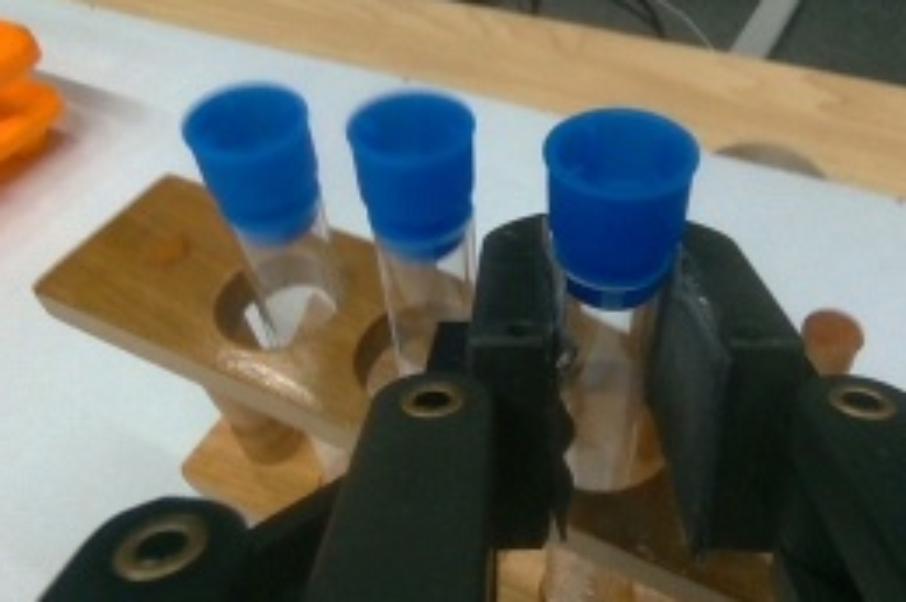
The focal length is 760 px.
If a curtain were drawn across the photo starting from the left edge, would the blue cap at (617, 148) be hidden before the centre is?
no

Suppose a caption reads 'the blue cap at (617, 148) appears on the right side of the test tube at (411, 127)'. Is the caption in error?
no

